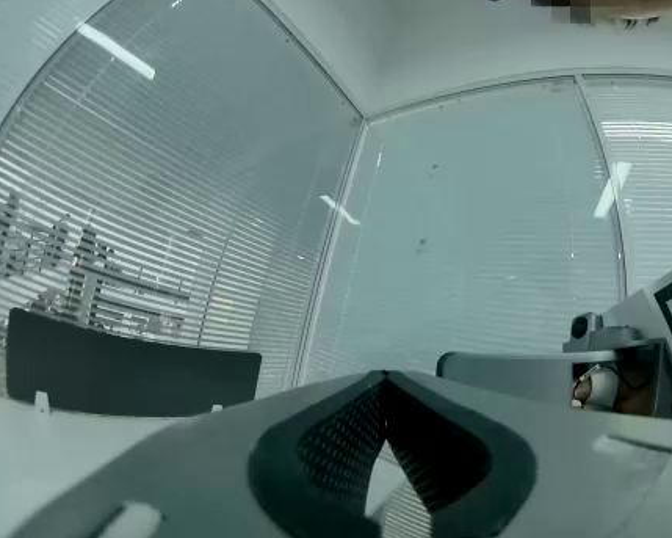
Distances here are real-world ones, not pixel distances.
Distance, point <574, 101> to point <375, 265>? approx. 111.0 centimeters
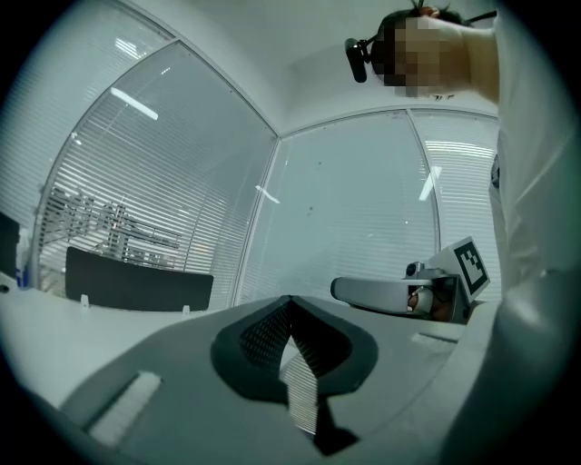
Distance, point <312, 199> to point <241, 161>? approx. 61.1 centimeters
